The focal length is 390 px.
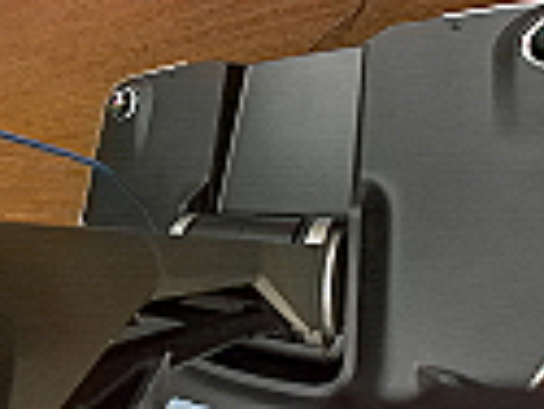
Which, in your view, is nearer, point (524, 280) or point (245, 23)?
point (524, 280)

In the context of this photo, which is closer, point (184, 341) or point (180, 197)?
point (184, 341)

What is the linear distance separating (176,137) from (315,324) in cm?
33.1

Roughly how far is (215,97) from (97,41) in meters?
0.655

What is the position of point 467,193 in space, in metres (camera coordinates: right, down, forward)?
(0.189, -0.011, 0.400)

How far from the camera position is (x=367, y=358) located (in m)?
0.378

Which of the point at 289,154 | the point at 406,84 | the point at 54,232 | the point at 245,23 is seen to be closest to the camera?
the point at 54,232

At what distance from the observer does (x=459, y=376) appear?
33.3 centimetres

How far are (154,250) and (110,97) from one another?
0.499 meters

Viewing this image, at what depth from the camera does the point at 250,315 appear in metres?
0.293

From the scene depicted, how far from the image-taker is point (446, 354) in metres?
0.375

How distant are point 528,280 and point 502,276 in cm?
2.0

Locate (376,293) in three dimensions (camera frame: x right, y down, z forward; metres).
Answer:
(0.100, 0.086, 0.391)

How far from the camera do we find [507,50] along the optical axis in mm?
412

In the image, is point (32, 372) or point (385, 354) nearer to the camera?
point (32, 372)

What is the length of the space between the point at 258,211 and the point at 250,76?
0.210 metres

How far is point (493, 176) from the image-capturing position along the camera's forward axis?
39.6 centimetres

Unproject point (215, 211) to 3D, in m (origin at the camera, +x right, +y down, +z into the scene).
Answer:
(-0.074, 0.008, 0.506)

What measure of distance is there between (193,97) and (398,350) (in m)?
0.405

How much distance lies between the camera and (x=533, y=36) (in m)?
0.397

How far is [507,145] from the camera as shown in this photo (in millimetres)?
398

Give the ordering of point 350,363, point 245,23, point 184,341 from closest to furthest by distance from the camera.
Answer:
point 184,341
point 350,363
point 245,23

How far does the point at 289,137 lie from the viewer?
0.518 metres
